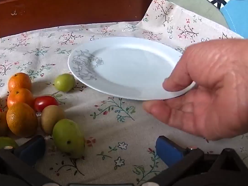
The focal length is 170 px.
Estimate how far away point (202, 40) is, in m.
0.282
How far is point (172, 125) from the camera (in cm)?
15.4
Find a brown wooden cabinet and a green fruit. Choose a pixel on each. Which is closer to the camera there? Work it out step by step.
Brown wooden cabinet: at (68, 1), depth ≈ 35.8 cm
Green fruit: at (68, 138), depth ≈ 13.3 cm
Compare the depths: 13.3 < 35.8
Answer: green fruit
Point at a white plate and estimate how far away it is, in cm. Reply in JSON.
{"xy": [125, 65], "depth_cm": 26.2}
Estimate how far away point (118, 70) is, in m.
0.251
